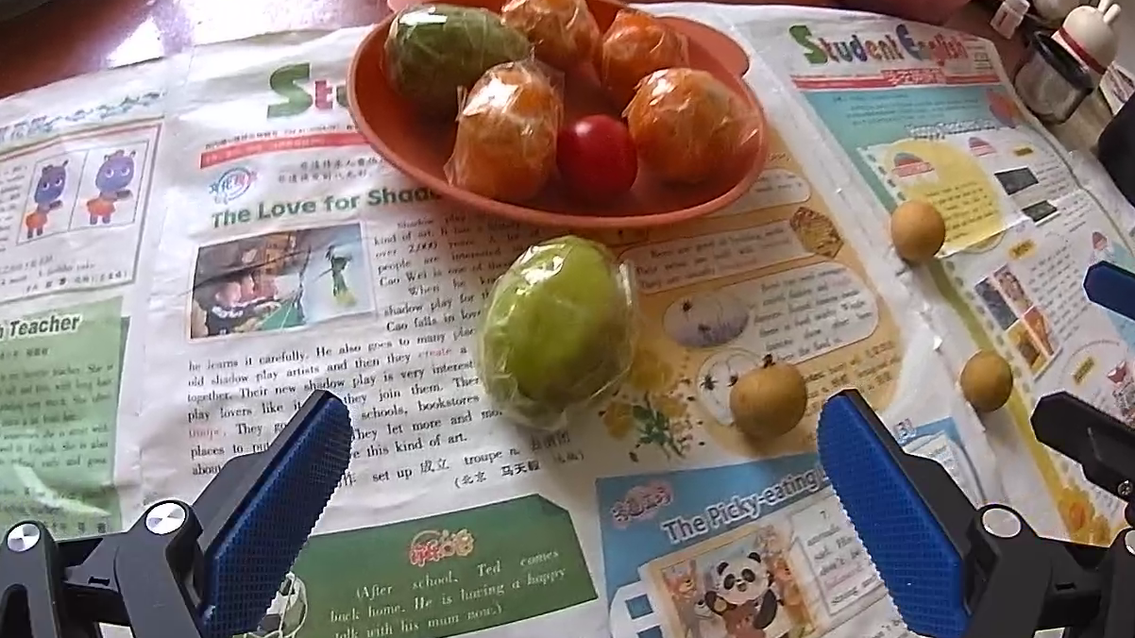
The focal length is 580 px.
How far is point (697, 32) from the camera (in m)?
0.252
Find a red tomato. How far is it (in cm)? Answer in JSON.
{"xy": [594, 151], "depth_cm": 19.3}
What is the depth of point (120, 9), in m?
0.238
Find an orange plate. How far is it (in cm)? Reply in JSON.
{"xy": [431, 139], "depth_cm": 20.3}
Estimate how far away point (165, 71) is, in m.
0.204
